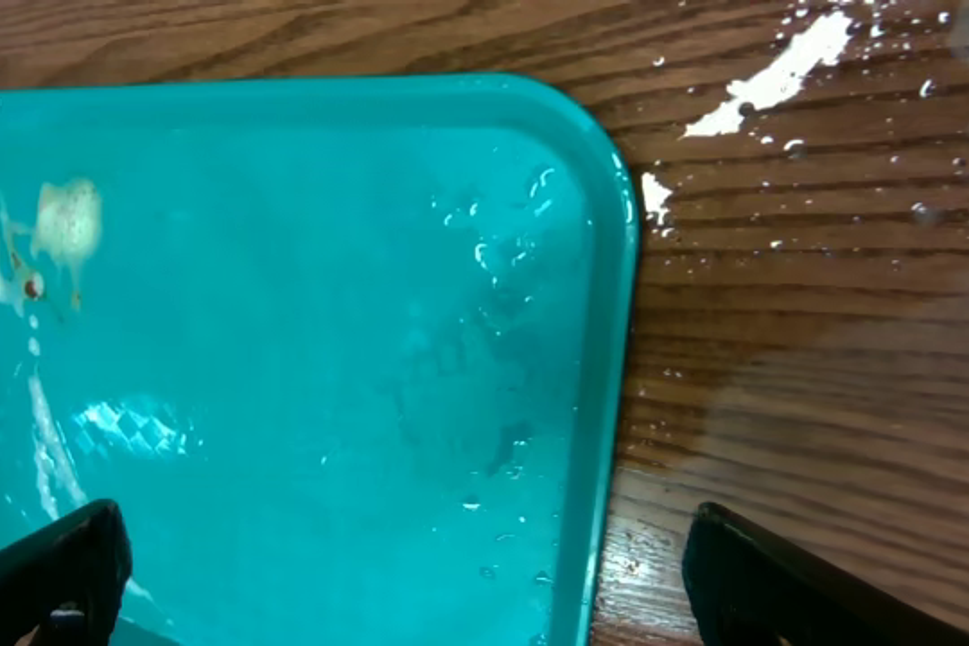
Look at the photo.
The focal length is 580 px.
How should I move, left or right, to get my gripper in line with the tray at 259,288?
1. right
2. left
2

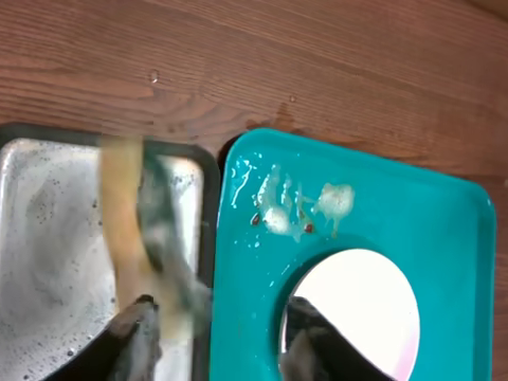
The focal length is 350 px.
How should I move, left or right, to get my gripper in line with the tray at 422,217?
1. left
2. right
2

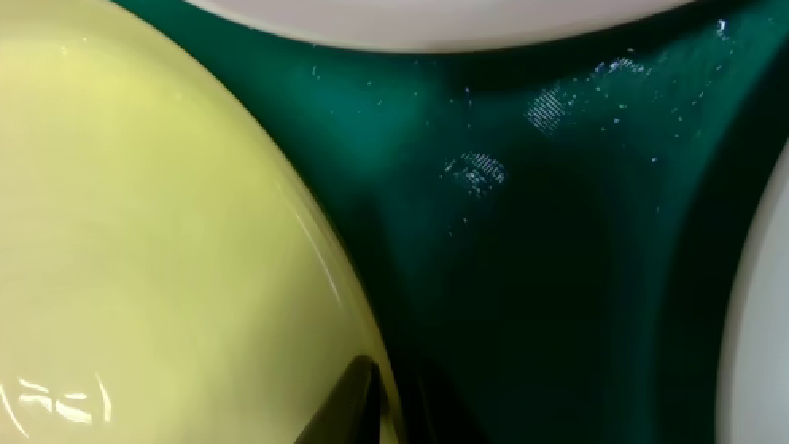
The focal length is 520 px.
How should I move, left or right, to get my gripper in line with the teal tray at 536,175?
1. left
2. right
2

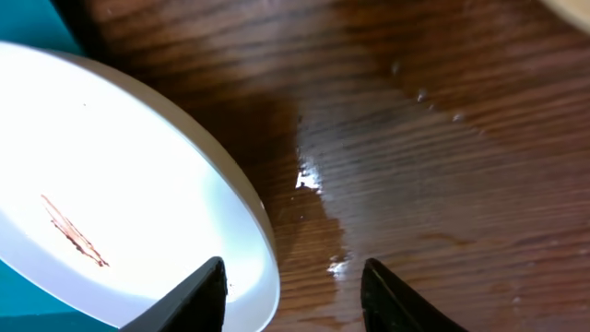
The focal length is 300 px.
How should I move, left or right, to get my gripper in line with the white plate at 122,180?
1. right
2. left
2

